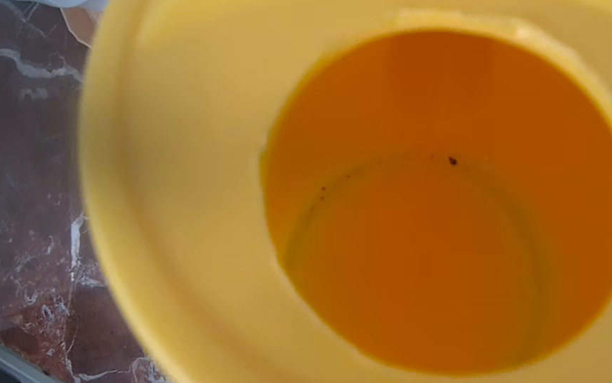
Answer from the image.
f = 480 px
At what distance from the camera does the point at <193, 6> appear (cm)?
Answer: 6.4 centimeters
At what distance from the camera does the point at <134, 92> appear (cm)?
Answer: 6.2 centimeters
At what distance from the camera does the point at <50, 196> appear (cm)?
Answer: 41.4 centimeters
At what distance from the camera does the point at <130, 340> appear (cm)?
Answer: 37.6 centimeters
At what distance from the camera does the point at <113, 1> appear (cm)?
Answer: 6.7 centimeters
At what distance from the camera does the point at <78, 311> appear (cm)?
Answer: 40.3 centimeters
